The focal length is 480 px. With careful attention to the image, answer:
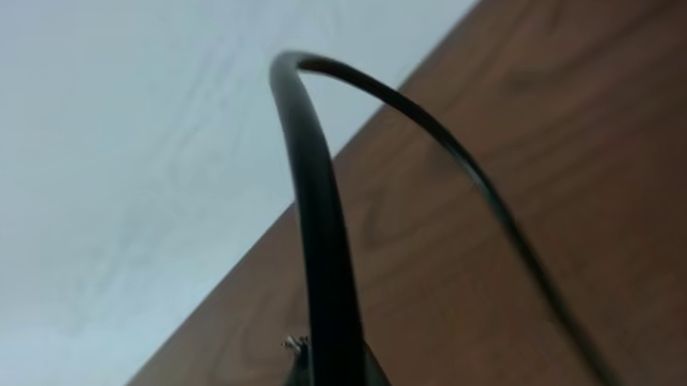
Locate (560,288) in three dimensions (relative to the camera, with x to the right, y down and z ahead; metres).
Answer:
(0.126, 0.056, 0.284)

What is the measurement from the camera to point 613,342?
0.259 meters

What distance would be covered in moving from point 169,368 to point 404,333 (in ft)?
1.531

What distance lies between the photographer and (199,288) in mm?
613

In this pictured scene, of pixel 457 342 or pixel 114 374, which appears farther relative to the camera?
pixel 114 374

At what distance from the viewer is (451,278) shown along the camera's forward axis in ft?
1.120

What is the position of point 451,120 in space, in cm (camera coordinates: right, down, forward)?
(7.9, -5.3, 36.0)

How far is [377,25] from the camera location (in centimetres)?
35.3

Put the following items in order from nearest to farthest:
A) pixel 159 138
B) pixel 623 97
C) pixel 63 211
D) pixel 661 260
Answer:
pixel 661 260, pixel 623 97, pixel 159 138, pixel 63 211

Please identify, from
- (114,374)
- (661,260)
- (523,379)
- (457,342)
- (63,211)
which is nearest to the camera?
(661,260)

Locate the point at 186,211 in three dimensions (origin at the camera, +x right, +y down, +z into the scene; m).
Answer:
(-0.156, 0.018, 0.469)

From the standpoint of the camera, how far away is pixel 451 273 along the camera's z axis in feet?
1.122

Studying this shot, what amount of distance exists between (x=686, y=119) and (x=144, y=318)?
0.628 meters

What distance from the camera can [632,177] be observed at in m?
0.264

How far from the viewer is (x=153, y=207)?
448mm

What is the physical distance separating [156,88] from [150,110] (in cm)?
2.2

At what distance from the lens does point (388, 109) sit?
0.413 meters

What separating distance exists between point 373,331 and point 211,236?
0.728 feet

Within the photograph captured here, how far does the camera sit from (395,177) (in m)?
0.395

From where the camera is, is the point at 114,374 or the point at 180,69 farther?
the point at 114,374

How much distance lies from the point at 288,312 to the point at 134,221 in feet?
0.579

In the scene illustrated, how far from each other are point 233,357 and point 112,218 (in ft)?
0.722

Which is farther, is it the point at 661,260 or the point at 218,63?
the point at 218,63
